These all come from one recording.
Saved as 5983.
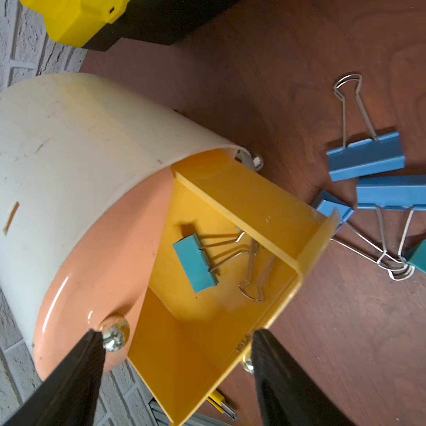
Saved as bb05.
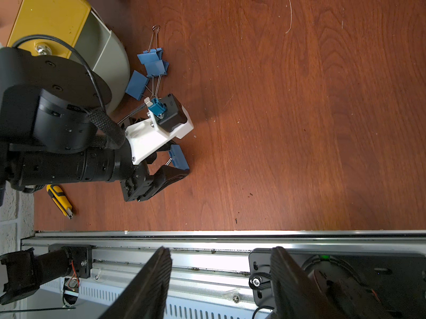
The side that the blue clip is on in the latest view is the left.
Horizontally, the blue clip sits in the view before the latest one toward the right.
